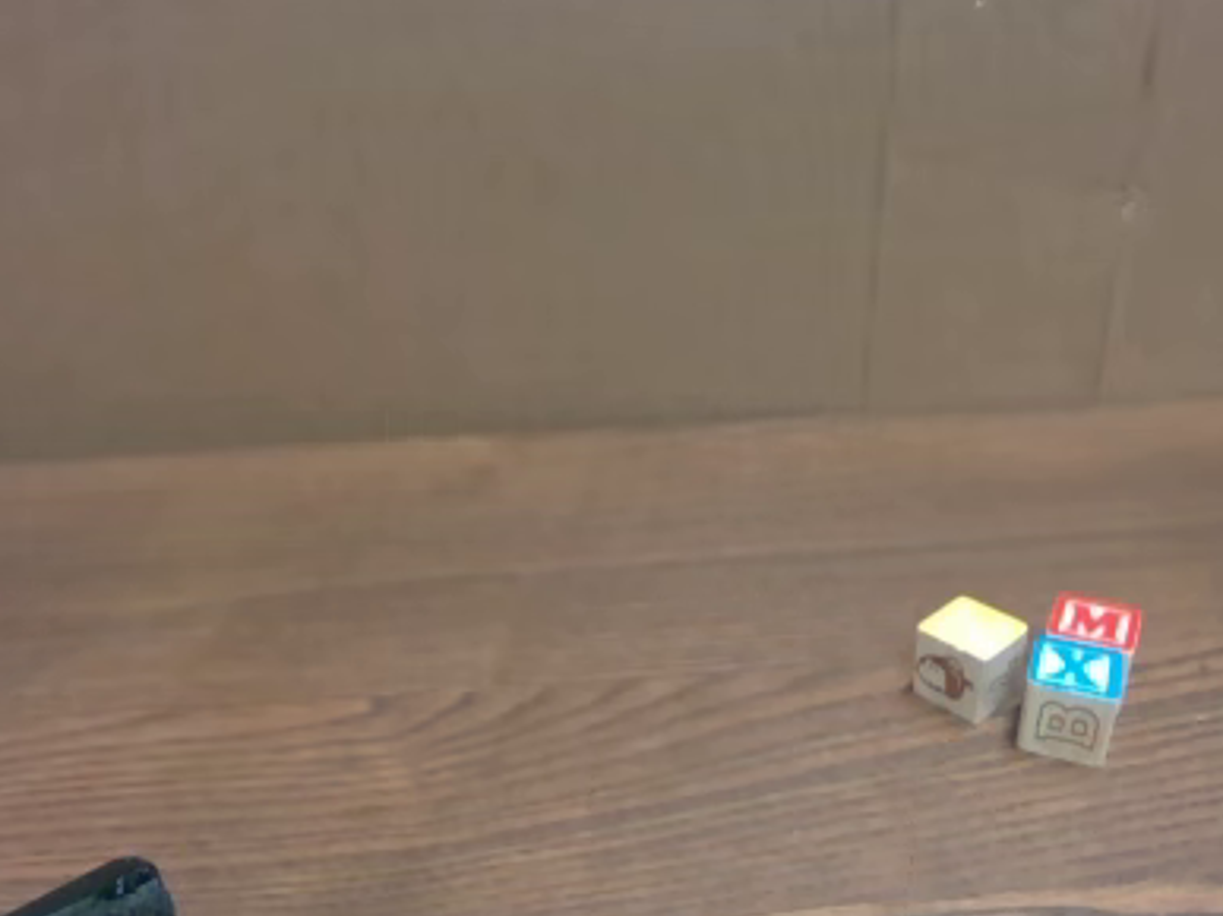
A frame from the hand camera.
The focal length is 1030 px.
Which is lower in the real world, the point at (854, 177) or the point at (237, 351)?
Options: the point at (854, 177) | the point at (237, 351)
the point at (237, 351)
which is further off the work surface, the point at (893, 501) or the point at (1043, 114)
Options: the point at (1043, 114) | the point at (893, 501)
the point at (1043, 114)
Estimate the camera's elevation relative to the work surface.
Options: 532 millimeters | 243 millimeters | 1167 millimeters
243 millimeters
